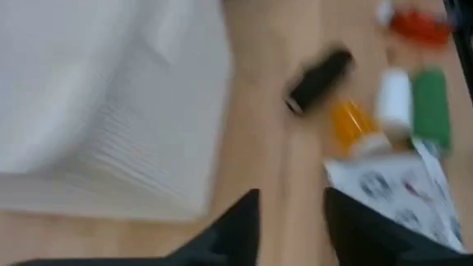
Along the tool axis, the white cylinder sits beyond the tool tip by 19.3 centimetres.
Pointing the fingers straight at the green textured roll calls for a shift of 17.3 centimetres to the right and 1.3 centimetres up.
Compared with the fingertips, the white cylinder sits off to the side by 13.0 centimetres to the right.
